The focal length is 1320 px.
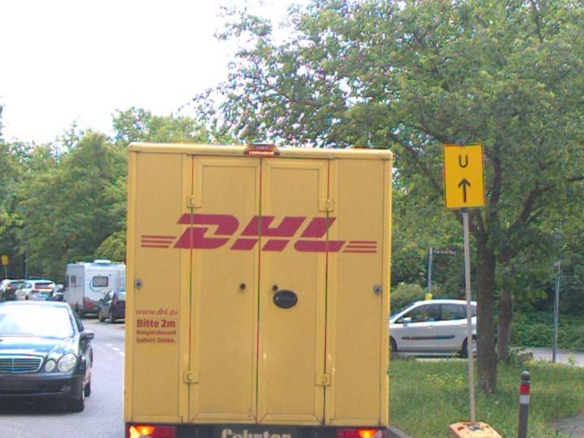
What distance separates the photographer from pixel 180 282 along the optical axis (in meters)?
10.1

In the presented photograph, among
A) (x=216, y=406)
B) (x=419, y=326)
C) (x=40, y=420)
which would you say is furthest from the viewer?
(x=419, y=326)

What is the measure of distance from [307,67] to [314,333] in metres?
8.77

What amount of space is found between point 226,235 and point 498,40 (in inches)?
338

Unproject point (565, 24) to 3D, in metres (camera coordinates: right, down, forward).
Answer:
(3.57, -2.41, 17.23)

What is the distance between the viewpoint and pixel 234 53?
17.8 meters

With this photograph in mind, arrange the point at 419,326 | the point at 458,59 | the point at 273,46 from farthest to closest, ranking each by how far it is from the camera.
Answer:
1. the point at 419,326
2. the point at 273,46
3. the point at 458,59

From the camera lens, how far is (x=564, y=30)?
17546mm

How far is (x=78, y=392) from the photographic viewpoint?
58.5 feet

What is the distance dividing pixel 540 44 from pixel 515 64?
167cm

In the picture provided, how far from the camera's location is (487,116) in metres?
17.6

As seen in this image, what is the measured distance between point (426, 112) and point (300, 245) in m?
6.21

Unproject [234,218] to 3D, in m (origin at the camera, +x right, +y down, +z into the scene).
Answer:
(-0.44, 0.00, 10.08)

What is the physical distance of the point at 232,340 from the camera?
10.1 meters

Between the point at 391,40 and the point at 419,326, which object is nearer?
the point at 391,40

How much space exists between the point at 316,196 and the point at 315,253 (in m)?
0.42

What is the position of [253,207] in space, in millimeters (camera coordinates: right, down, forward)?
(-292, -82, 10154)

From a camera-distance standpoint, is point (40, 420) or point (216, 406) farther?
point (40, 420)

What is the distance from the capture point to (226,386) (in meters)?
10.1

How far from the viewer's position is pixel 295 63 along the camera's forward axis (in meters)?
18.0

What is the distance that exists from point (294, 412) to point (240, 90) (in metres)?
9.02

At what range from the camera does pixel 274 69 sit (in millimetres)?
19774

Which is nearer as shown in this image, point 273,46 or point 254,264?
point 254,264
